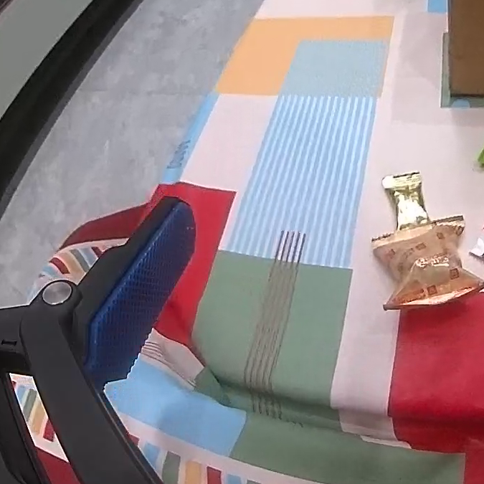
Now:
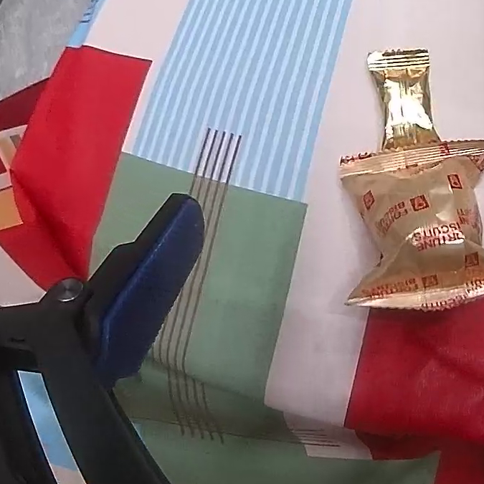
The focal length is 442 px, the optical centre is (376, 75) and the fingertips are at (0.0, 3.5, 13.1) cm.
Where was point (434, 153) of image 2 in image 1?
[429, 228]
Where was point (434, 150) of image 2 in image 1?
[428, 226]
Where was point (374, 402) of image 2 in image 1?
[407, 392]
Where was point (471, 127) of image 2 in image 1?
[449, 211]
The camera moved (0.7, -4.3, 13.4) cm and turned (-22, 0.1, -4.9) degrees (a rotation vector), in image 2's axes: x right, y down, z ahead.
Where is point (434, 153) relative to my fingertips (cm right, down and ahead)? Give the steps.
In image 1: (429, 228)
Lens distortion: too large to triangulate
Depth ≈ 18.9 cm
Right of the camera = (x - centre x) * depth / focal length = (434 - 376) * 18.9 / 442 = 2.5 cm
Down from the camera = (y - centre y) * depth / focal length = (153 - 75) * 18.9 / 442 = 3.3 cm
From the fingertips = (right, down, depth) - fingertips = (2.5, 3.3, 18.9) - (0.0, 3.5, 13.1) = (2.5, -0.2, 5.8) cm
Is that point where the fingertips would close? no
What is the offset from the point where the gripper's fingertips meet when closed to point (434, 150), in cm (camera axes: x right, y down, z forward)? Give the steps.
In image 1: (428, 226)
Lens distortion: too large to triangulate
Depth ≈ 19.2 cm
Right of the camera = (x - centre x) * depth / focal length = (434 - 376) * 19.2 / 442 = 2.5 cm
Down from the camera = (y - centre y) * depth / focal length = (150 - 75) * 19.2 / 442 = 3.3 cm
From the fingertips = (right, down, depth) - fingertips = (2.5, 3.3, 19.2) - (0.0, 3.5, 13.1) = (2.5, -0.2, 6.1) cm
Is that point where the fingertips would close? no
